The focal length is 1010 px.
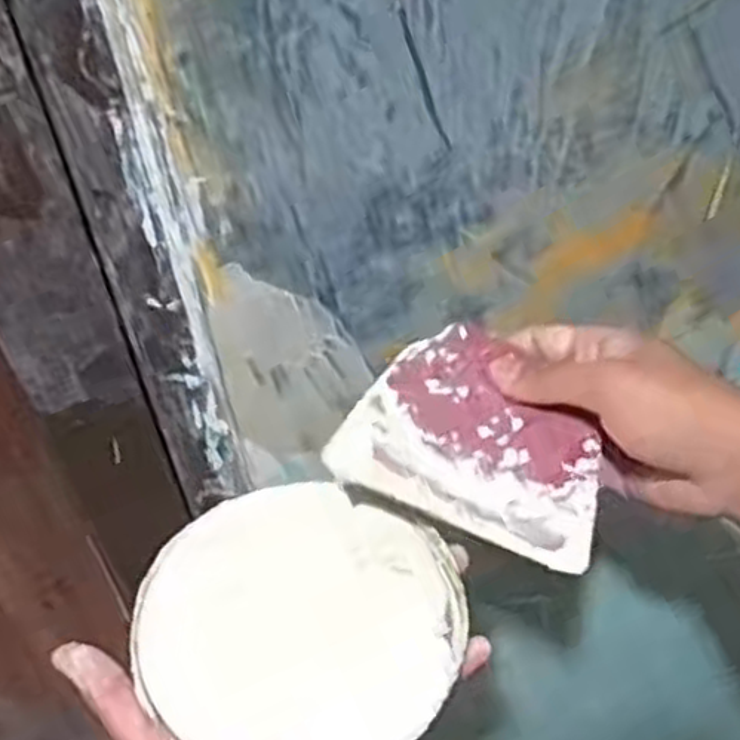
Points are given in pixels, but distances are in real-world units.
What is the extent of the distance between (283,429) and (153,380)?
0.081m

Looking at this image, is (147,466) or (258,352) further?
(147,466)

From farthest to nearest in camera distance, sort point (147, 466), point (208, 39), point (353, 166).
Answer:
point (147, 466), point (353, 166), point (208, 39)

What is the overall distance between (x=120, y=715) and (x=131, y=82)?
0.273 metres

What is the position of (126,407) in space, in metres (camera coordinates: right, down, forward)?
(-0.146, 0.023, 0.615)

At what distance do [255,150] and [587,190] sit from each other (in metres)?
0.162

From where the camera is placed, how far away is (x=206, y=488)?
0.654m

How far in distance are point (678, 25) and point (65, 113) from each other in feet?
0.890

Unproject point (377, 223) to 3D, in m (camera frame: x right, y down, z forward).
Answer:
(0.004, -0.072, 0.513)

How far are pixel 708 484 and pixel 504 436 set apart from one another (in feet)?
0.309

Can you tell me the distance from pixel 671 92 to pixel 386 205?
0.141m

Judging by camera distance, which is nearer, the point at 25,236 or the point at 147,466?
the point at 25,236

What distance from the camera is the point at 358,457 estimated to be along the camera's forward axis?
0.449 meters

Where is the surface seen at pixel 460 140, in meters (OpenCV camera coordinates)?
(0.042, -0.105, 0.480)

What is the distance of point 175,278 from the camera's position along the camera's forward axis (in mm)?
531

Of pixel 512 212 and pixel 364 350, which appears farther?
pixel 364 350

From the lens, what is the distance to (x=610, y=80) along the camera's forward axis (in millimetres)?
466

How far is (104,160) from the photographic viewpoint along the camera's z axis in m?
0.484

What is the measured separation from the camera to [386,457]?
0.454 meters

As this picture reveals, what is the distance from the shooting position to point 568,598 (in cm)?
78.7

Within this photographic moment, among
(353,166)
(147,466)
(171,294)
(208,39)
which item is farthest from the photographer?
(147,466)

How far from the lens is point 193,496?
66.3cm

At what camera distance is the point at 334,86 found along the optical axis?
46.0 centimetres
